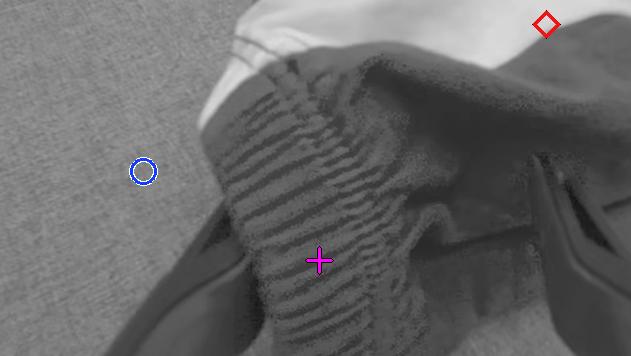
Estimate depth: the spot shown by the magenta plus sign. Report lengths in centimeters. About 8.8 centimetres
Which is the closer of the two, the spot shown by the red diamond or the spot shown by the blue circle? The spot shown by the red diamond
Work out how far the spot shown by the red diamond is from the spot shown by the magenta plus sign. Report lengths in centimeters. About 6.0 centimetres
